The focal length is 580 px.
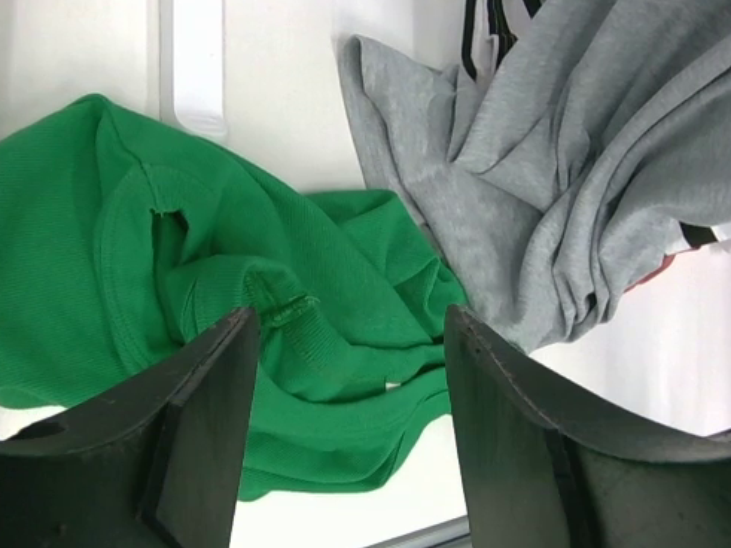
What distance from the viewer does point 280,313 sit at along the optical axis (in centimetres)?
29.4

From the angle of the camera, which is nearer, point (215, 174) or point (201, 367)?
point (201, 367)

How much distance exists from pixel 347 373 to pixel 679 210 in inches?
9.33

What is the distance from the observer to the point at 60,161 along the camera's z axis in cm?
26.5

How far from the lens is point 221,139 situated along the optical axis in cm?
31.7

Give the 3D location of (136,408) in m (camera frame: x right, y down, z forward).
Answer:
(-0.033, 0.019, 0.083)

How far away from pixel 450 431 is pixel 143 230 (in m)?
0.284

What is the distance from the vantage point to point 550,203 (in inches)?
16.37

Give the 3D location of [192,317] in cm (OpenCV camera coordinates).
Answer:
(-7.9, 2.0, 26.3)

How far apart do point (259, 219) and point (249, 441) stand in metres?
0.118

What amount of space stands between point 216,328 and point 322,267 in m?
0.207

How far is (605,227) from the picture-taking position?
1.388ft

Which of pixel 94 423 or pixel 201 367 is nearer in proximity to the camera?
pixel 94 423

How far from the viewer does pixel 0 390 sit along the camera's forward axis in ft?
0.779

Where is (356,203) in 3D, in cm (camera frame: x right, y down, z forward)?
(-0.6, -4.5, 36.5)

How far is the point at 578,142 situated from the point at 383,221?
151mm

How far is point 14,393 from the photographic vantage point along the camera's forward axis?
24.1 centimetres

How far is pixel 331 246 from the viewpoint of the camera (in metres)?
0.335

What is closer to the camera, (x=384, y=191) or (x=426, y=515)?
(x=384, y=191)

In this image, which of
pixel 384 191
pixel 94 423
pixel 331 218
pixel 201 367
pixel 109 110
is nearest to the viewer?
pixel 94 423

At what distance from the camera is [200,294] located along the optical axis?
0.262 meters

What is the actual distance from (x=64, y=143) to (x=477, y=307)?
0.274 metres

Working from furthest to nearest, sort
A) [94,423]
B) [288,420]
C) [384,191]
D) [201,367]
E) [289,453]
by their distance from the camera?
[384,191]
[289,453]
[288,420]
[201,367]
[94,423]
